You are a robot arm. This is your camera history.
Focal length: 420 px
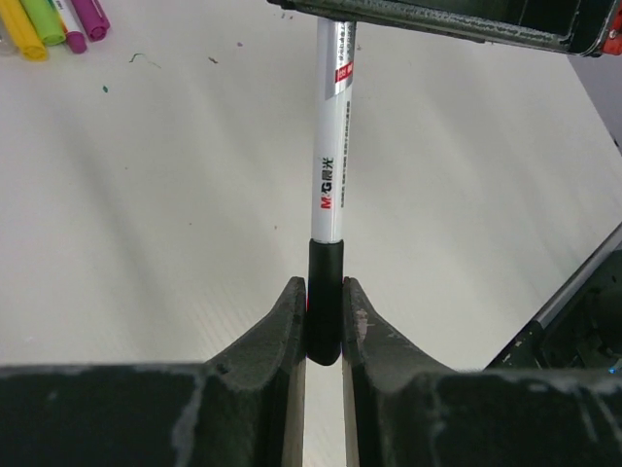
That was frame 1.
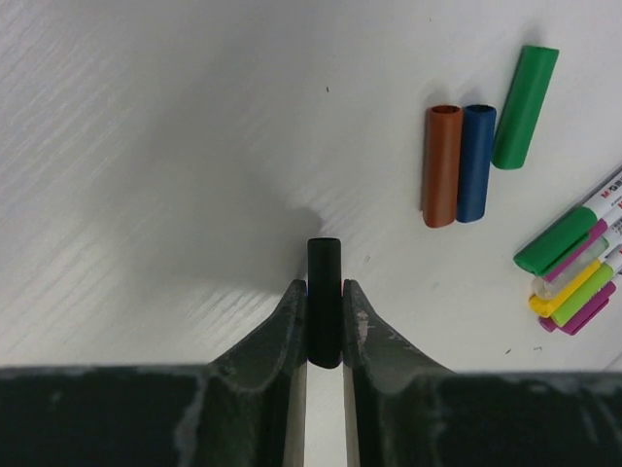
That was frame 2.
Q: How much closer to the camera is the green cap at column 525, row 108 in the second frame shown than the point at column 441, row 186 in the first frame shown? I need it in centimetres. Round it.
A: 21 cm
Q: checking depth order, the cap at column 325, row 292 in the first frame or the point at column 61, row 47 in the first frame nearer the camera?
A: The cap at column 325, row 292 in the first frame
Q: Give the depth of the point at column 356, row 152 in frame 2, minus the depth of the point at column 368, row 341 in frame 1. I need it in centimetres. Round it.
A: 4 cm
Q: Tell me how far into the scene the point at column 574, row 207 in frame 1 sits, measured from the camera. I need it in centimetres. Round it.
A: 43 cm
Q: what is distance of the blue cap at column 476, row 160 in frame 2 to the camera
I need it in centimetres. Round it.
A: 14 cm
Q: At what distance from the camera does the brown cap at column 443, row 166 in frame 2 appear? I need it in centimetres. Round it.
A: 14 cm
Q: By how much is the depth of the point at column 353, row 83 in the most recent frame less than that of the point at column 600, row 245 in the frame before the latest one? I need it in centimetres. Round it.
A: 31 cm
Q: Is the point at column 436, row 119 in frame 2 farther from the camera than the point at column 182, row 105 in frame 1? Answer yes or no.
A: No
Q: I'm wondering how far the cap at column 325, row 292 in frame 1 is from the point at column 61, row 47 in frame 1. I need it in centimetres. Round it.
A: 23 cm
